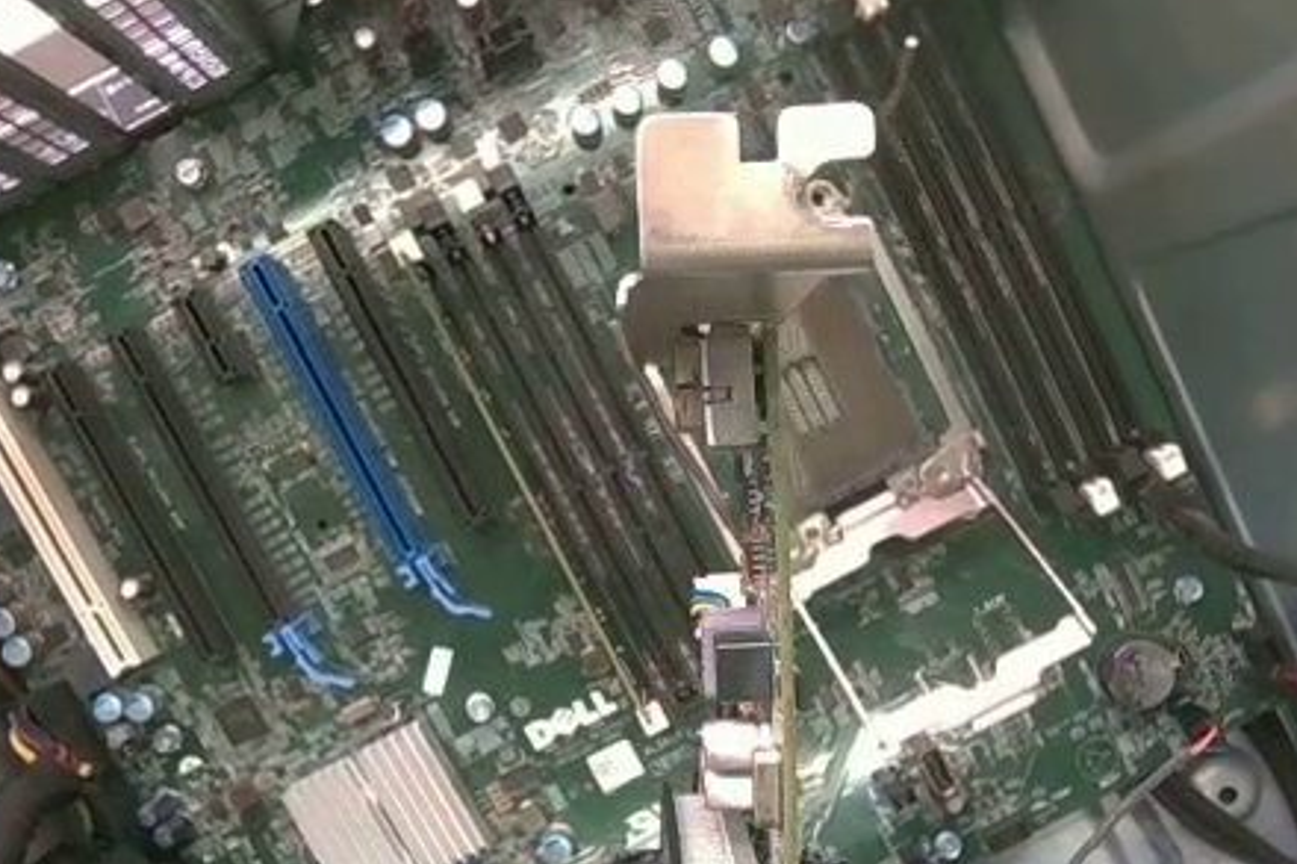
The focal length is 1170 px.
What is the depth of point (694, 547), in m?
0.322
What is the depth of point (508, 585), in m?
0.324
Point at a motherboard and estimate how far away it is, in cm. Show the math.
Position in the image: (313, 473)
Edge pixels: (100, 728), (1074, 205)
Size in pixels = √((1074 - 100)² + (728 - 205)²) = 1106 px
True size ≈ 30.7 cm
Distance from the camera = focal length × true size / size in pixels = 1170 × 30.7 / 1106 = 32.5 cm
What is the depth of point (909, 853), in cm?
33.5
